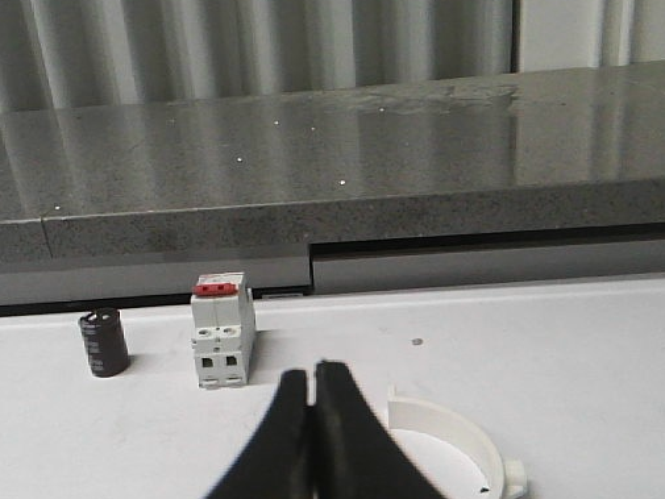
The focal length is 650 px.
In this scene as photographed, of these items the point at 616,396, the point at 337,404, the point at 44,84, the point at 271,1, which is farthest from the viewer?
the point at 44,84

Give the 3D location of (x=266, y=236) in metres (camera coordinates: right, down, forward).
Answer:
(-0.058, -0.012, 0.569)

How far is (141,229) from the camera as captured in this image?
56.4 cm

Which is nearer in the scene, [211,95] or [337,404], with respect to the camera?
[337,404]

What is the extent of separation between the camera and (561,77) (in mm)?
1055

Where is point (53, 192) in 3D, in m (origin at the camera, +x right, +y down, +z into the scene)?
(-0.277, -0.056, 0.637)

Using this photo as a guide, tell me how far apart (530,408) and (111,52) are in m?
0.952

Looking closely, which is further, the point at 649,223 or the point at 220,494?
the point at 649,223

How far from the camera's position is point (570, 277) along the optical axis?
60.6cm

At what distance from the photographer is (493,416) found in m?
0.431

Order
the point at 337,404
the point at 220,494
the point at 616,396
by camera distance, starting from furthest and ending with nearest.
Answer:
the point at 616,396, the point at 337,404, the point at 220,494

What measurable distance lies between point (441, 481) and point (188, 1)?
0.919m

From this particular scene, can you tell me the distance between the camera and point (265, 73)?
43.76 inches

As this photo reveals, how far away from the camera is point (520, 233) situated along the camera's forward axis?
0.594 meters

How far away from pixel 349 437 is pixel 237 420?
1.225 feet

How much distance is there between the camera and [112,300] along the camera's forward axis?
23.86 inches

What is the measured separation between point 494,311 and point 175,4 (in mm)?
805

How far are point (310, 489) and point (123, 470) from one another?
14.25 inches

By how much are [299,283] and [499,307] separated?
0.181 meters

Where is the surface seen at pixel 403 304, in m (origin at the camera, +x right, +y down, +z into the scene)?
(0.063, 0.049, 0.580)

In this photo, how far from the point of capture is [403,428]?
1.391 ft

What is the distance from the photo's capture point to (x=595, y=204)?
55.6 centimetres
